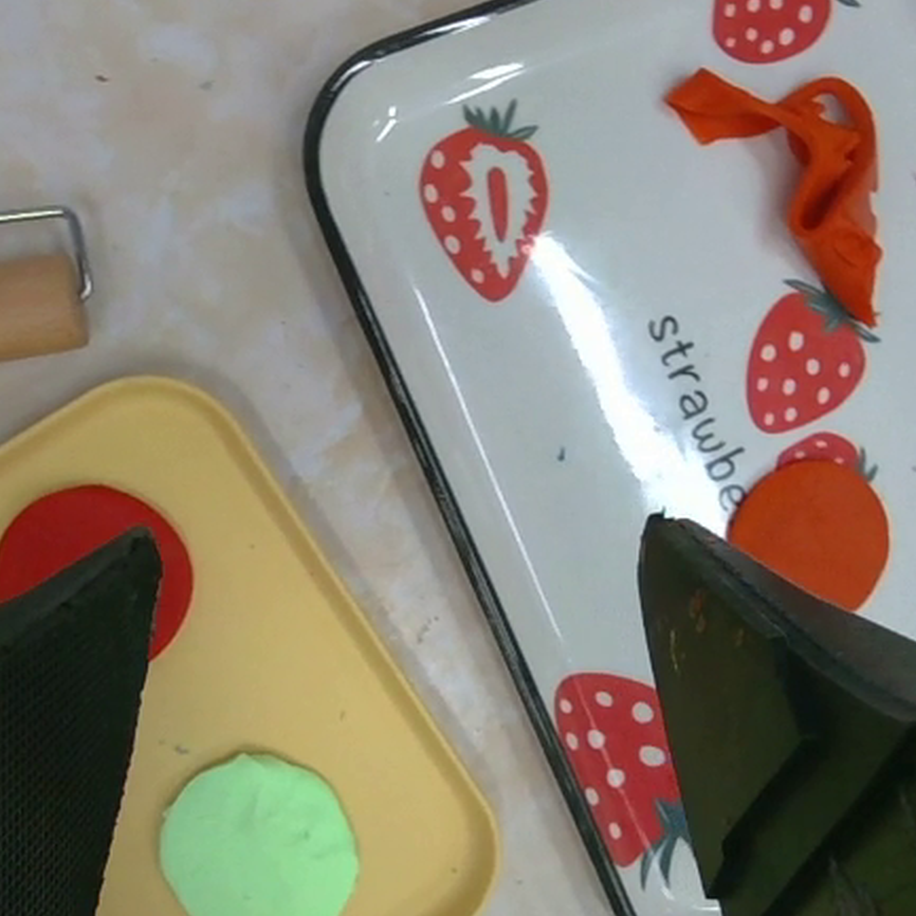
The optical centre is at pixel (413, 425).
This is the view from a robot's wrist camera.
Estimate the dough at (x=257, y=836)'s position minus the fingertip point, component-wise along the camera axes x right, y up, z backward, in meters. -0.052, -0.118, -0.156
